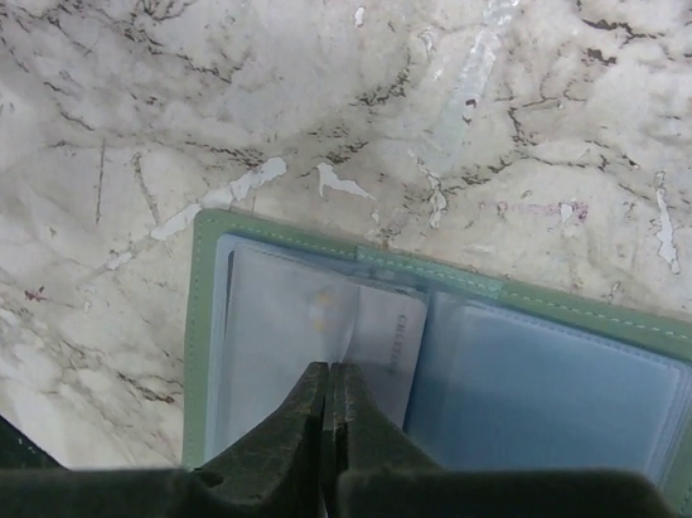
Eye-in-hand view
I need to center on the card holder at column 533, row 352. Shift left or right?
Answer: right
